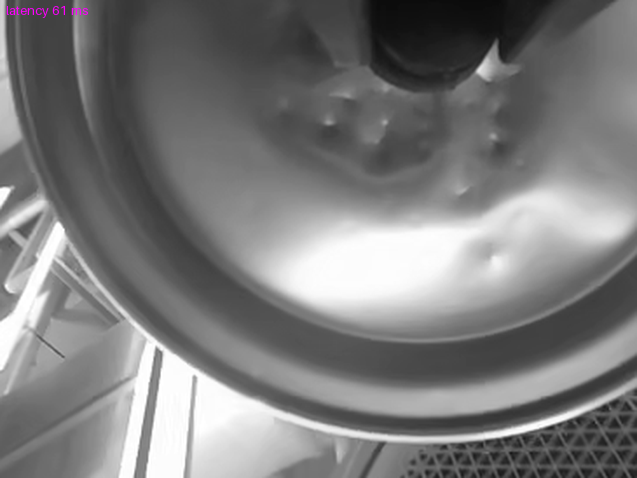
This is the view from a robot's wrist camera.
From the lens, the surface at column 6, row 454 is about 3.45 m away.
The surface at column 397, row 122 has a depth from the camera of 0.15 m.
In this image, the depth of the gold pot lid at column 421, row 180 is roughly 0.15 m.
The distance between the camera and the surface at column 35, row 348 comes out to 4.33 m.
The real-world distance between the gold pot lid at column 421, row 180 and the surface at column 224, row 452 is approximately 2.96 m.
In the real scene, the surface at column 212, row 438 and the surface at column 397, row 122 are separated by 2.93 m, point to point.
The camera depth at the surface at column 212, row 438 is 2.91 m.
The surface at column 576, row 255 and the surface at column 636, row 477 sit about 1.21 m from each other.
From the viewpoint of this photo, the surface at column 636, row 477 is 1.17 m away.
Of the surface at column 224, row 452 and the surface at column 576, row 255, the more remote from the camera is the surface at column 224, row 452.
